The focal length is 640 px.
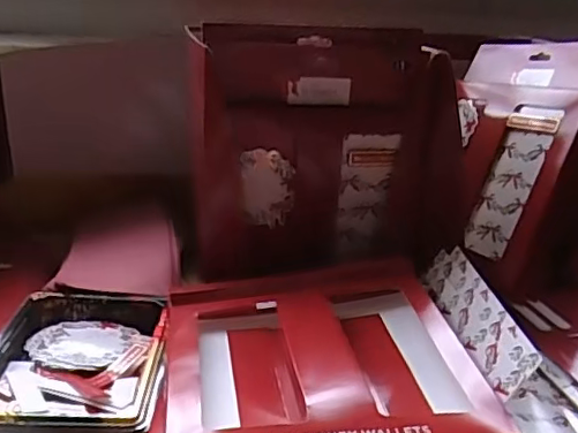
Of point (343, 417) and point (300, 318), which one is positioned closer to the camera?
point (343, 417)

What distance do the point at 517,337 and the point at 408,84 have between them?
25.1 cm

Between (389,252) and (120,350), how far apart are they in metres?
0.256

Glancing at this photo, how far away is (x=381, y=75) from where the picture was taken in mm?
557

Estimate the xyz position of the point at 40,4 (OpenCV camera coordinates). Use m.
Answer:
(-0.299, -0.256, 0.788)

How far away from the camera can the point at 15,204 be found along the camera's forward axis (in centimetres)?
75.0

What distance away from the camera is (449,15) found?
2.856 ft

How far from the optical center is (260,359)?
0.442 metres

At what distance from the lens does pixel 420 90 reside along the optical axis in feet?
1.836

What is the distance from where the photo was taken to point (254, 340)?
466mm

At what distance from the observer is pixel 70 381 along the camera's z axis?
43.2 centimetres

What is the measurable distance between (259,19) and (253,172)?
0.409 meters

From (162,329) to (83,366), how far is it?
0.197 feet

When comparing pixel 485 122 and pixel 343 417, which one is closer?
pixel 343 417

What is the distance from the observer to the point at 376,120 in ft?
1.863

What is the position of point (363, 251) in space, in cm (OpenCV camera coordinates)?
(7.0, 3.3, 60.2)

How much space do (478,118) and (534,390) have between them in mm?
296

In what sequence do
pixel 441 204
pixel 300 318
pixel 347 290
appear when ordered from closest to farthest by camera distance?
1. pixel 300 318
2. pixel 347 290
3. pixel 441 204

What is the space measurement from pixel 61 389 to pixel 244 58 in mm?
289

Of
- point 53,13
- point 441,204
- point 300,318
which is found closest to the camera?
point 300,318

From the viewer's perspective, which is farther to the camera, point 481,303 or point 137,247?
point 137,247

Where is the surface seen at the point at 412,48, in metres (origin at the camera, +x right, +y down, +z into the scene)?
(0.109, -0.149, 0.567)

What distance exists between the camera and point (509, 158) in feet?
1.953
